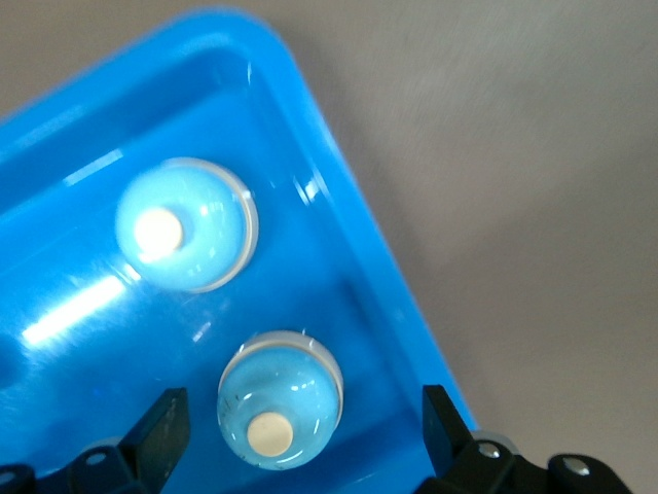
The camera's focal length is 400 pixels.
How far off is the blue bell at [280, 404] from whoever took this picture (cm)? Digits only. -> 17.5
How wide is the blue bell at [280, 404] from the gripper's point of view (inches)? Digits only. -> 2.4
